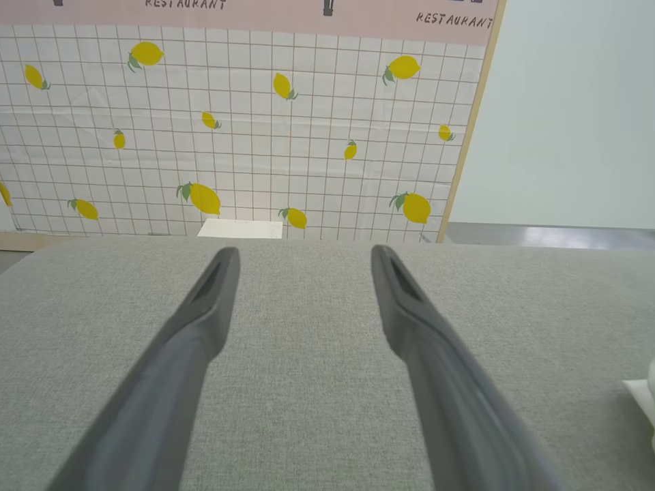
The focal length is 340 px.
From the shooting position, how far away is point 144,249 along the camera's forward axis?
0.378 metres

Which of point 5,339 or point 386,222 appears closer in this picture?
point 5,339

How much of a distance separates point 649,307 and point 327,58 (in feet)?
2.264

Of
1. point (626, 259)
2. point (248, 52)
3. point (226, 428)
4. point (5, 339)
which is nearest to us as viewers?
point (226, 428)

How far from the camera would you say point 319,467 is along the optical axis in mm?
190

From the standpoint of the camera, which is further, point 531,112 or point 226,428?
point 531,112

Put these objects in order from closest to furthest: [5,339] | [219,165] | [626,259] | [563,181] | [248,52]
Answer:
[5,339], [626,259], [248,52], [219,165], [563,181]

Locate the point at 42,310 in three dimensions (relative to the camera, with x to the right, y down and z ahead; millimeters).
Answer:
(-256, 59, 273)

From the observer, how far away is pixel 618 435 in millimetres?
226

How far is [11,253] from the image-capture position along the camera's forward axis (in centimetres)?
87.6

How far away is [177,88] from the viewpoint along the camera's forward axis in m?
0.728

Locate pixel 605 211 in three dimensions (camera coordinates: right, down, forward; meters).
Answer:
(0.929, -0.115, 1.202)

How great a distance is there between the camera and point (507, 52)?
3.021 ft

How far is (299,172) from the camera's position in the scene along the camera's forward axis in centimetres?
85.9

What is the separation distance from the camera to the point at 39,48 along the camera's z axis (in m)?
0.648

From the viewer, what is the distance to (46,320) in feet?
0.863

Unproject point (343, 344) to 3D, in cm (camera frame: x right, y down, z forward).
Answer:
(1.1, 7.7, 27.0)

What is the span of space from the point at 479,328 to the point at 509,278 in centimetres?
10.8

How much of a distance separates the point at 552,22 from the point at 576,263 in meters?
0.817

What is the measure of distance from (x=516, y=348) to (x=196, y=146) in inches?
30.48

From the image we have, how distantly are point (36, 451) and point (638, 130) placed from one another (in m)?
1.500

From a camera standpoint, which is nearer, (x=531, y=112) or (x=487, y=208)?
(x=531, y=112)

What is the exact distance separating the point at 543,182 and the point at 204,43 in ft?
3.510
